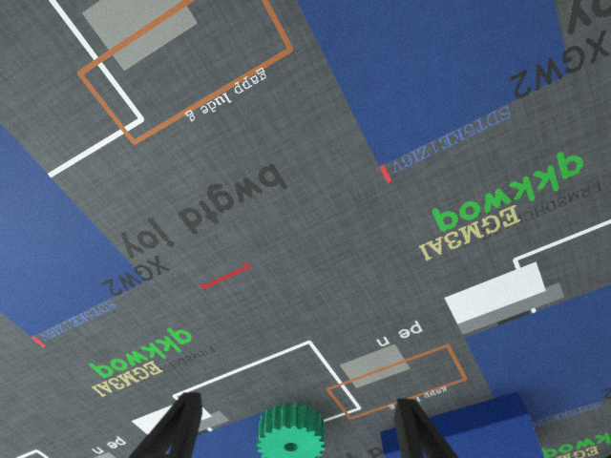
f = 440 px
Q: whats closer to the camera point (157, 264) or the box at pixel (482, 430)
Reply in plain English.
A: Between point (157, 264) and the box at pixel (482, 430), the one closer to the camera is point (157, 264).
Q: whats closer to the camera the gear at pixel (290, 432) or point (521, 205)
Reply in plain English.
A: Out of the gear at pixel (290, 432) and point (521, 205), closest to the camera is point (521, 205).
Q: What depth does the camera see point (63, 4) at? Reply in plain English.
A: From the viewpoint of this photo, point (63, 4) is 21.7 centimeters away.
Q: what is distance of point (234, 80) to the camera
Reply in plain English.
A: From the viewpoint of this photo, point (234, 80) is 23.6 centimeters away.
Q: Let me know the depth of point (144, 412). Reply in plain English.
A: Point (144, 412) lies at roughly 37.9 centimeters from the camera.
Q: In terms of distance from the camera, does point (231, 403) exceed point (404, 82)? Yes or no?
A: yes
